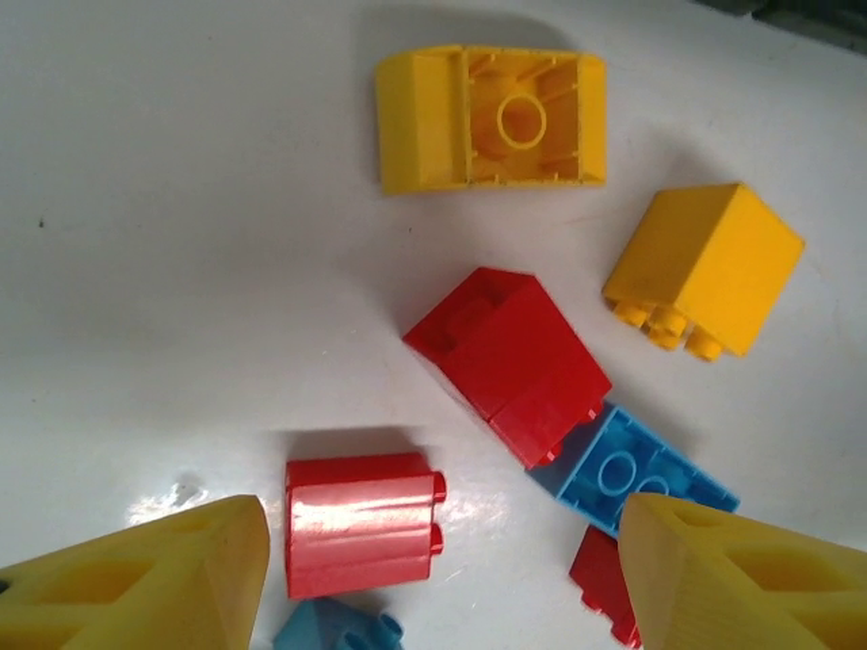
If a crop box centered on the small blue brick located at [612, 459] were slid until it was centered on the red lego located at [362, 531], would it slide left or right?
left
To increase the gap between the yellow brick located at [706, 264] and the red lego located at [362, 531] by moving only the yellow brick located at [706, 264], do I sweep it left or right in the image?
right
If the yellow brick located at [706, 264] were pushed a little toward the left edge of the frame, would it get farther from the centre?
no
If you read the image row by row starting at the top edge, which of the yellow brick located at [706, 264] or the small blue brick located at [612, 459] comes up first?
the yellow brick
